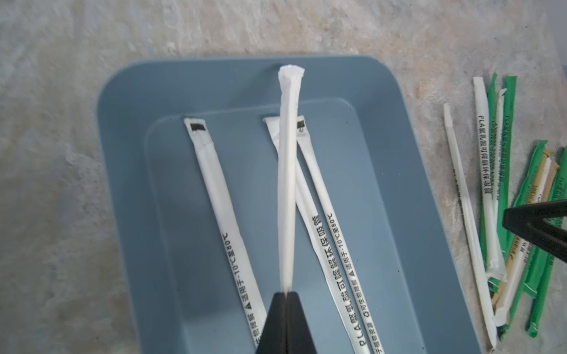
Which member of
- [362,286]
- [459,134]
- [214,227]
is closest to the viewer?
[214,227]

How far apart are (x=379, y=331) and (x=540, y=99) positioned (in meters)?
0.403

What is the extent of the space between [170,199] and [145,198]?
1.3cm

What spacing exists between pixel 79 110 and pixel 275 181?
0.395 ft

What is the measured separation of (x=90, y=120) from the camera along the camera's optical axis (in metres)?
0.125

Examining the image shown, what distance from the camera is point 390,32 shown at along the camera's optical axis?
0.226 meters

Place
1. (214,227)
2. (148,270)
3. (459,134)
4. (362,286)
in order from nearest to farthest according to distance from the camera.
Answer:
(148,270), (214,227), (362,286), (459,134)

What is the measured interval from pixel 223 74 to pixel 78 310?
0.452 feet

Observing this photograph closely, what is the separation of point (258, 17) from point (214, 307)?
0.654 feet

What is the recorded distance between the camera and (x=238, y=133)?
0.486 feet

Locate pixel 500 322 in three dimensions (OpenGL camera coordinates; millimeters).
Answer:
(205, -129, -197)

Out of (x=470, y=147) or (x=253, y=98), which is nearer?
(x=253, y=98)

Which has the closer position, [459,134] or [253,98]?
[253,98]

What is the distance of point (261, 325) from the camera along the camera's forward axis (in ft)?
0.405

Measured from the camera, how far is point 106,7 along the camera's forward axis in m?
0.139

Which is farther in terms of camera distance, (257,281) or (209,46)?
(209,46)

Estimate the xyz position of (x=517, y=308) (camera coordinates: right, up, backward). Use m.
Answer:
(0.243, -0.128, -0.216)

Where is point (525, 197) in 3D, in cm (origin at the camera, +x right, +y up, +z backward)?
(28.3, -2.3, -24.5)

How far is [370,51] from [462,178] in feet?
0.493

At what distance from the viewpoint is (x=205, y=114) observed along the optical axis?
14.3 cm

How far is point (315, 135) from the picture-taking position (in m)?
0.166

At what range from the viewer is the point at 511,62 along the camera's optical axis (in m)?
0.298

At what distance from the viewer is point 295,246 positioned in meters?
0.146
